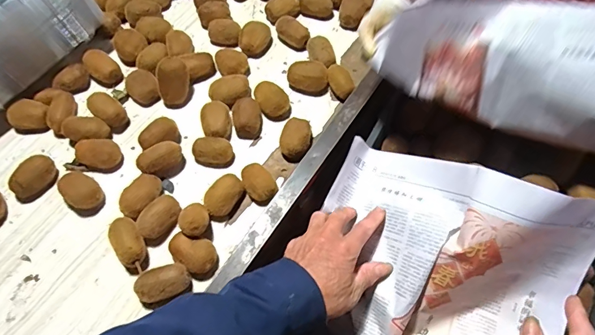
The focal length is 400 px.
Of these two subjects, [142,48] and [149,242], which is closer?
[149,242]

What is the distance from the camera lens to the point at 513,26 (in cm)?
45.3

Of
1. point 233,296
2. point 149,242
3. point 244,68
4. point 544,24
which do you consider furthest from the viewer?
point 244,68

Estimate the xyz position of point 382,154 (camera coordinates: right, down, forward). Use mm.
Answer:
(116, -17, 555)

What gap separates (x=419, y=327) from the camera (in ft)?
1.530

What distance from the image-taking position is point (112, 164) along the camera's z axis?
67.1 cm

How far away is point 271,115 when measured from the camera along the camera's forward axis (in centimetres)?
68.5

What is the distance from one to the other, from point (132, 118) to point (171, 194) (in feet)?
0.604

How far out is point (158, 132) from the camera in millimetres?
657

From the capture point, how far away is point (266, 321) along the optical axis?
0.372 metres

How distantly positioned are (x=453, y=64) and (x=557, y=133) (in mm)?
145

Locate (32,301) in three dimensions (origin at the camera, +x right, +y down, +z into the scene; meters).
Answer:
(-0.389, 0.196, 0.593)

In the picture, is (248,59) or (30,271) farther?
(248,59)

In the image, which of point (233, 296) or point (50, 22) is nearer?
point (233, 296)

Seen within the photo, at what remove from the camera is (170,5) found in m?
0.898

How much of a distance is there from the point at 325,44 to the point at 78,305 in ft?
1.920

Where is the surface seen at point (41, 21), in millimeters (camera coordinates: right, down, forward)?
(-457, -261, 722)

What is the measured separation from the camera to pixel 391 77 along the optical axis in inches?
19.59

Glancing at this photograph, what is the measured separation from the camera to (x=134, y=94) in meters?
0.744

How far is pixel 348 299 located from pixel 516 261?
0.180 meters

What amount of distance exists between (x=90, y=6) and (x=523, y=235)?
2.680 ft

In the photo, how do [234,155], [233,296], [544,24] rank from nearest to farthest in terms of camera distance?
[233,296], [544,24], [234,155]

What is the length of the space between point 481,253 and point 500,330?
4.34 inches
